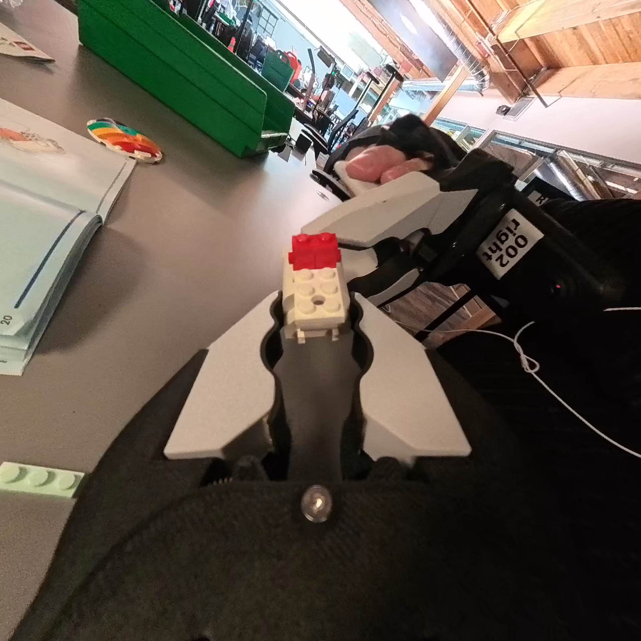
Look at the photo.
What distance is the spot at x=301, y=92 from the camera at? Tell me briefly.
394.2 centimetres from the camera.
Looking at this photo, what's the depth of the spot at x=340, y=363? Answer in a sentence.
It's about 24.3 centimetres away.
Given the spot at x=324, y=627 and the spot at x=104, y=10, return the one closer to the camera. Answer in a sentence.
The closer one is the spot at x=324, y=627.
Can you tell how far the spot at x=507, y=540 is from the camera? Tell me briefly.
Depth: 4.6 centimetres.
